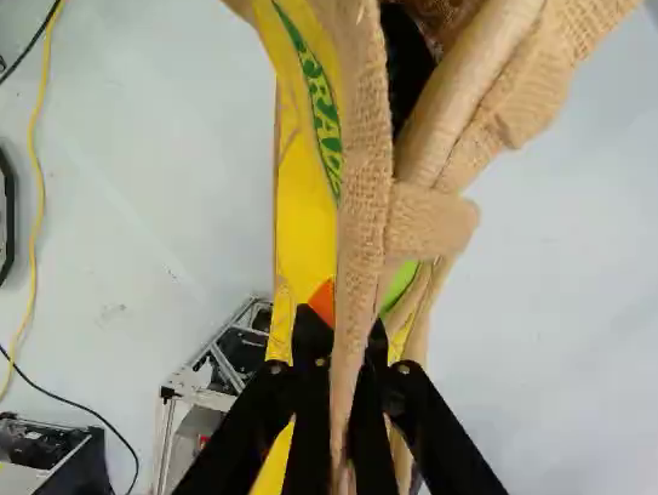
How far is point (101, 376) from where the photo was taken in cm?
115.4

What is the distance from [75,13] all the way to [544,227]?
167.8cm

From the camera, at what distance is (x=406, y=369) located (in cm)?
12.3

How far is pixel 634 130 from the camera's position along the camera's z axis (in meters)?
0.854

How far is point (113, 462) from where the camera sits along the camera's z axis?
1.229m

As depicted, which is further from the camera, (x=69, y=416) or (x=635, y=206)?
(x=69, y=416)

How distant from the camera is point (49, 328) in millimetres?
1128

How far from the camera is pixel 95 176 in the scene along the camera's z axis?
1.015 meters

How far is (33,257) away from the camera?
107.9 cm

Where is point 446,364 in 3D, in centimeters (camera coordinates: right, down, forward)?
(43.3, 43.0, 105.1)

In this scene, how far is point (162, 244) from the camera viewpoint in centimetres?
104.5

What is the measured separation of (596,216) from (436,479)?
1.187 meters

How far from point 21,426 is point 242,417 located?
1.772 meters

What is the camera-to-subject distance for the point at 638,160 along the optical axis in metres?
0.869

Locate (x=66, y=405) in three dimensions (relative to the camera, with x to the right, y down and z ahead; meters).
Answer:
(-1.069, 0.645, 1.187)

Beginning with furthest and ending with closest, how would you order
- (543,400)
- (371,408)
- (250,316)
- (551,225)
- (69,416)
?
(69,416) > (543,400) > (551,225) > (250,316) > (371,408)

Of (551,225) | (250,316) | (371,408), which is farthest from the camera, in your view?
(551,225)

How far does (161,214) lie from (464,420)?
1346 mm

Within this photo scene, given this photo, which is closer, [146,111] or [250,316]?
[250,316]

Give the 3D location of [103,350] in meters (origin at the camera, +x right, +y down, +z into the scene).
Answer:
(-0.864, 0.394, 1.132)

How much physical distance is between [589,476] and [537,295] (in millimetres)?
817

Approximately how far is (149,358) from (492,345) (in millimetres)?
1283
